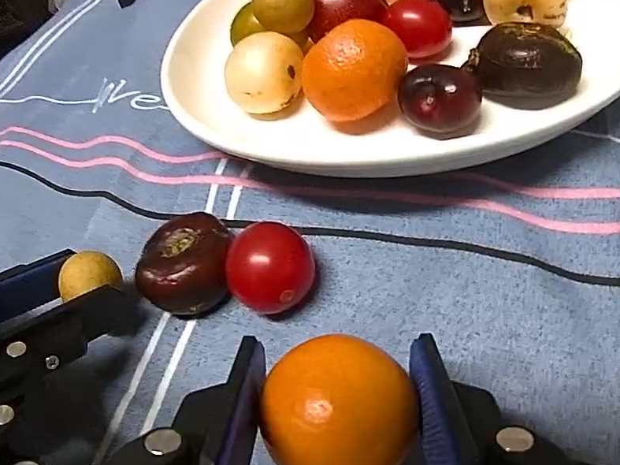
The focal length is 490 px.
Prompt: How wide is the dark purple fruit @ [441, 97], so I know how far to open the claw, in cm?
Response: 3.1cm

Prompt: i need the depth for the orange @ [336, 399]
In cm, please.
Response: 9.6cm

Prompt: Could you work out the distance between the orange @ [336, 399] and the white plate @ [612, 19], in cm?
Response: 21.6cm

Prompt: Where along the depth axis is the white plate @ [612, 19], counting from the camera, in cm?
Response: 19.5cm

